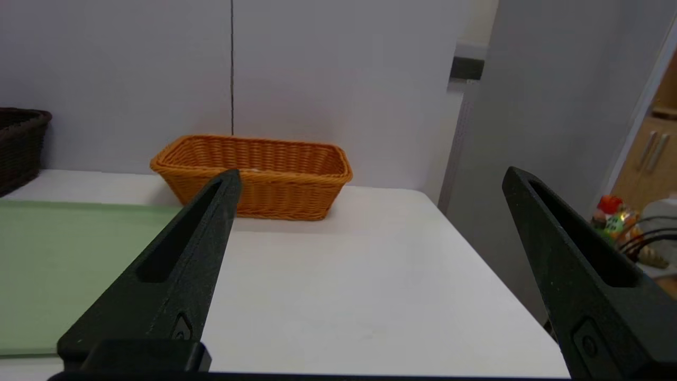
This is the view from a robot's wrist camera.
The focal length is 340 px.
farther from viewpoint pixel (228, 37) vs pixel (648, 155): pixel (648, 155)
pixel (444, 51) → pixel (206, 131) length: 0.465 meters
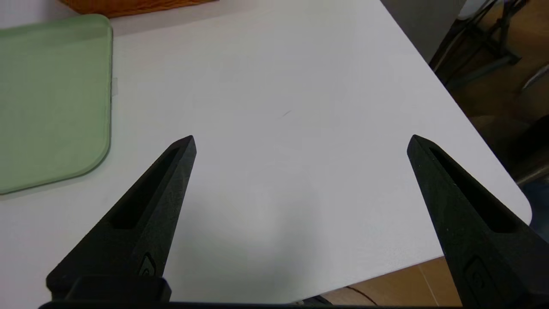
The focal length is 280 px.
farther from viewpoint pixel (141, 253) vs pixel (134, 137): pixel (134, 137)
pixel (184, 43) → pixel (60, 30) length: 0.184 meters
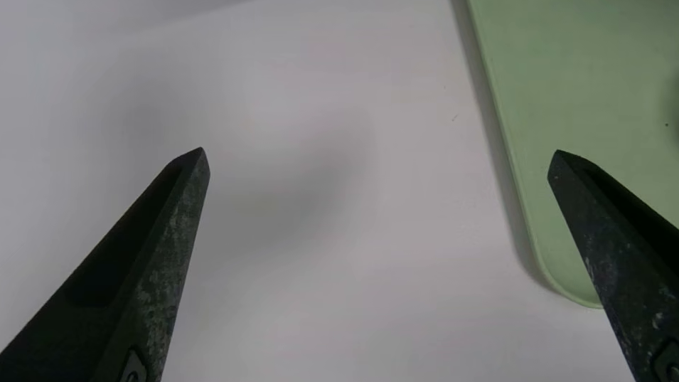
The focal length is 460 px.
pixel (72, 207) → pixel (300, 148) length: 0.157 meters
